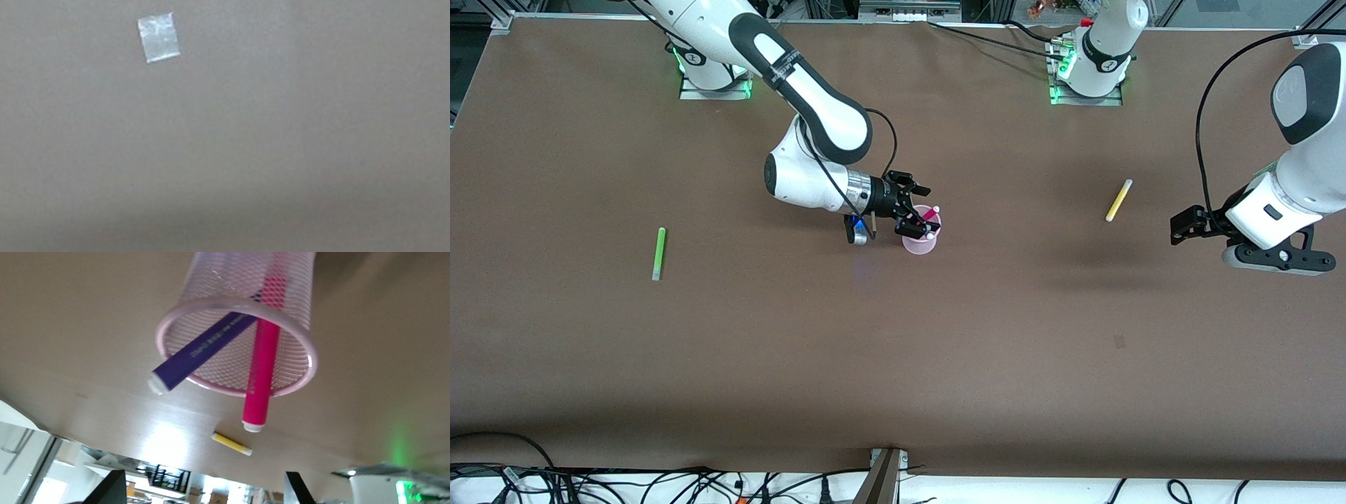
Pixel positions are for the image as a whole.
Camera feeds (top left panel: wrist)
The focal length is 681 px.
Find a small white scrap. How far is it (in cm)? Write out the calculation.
Position in the image: (162, 39)
Opposite edges: (152, 14), (164, 60)
Apparent size = sqrt((164 - 152)^2 + (60 - 14)^2) = 48 px
Physical size ≈ 3.2 cm
Depth = focal length * physical size / apparent size = 681 * 3.2 / 48 = 45.4 cm
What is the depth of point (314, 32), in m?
0.466
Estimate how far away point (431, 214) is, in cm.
47.7
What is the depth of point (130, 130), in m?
0.475
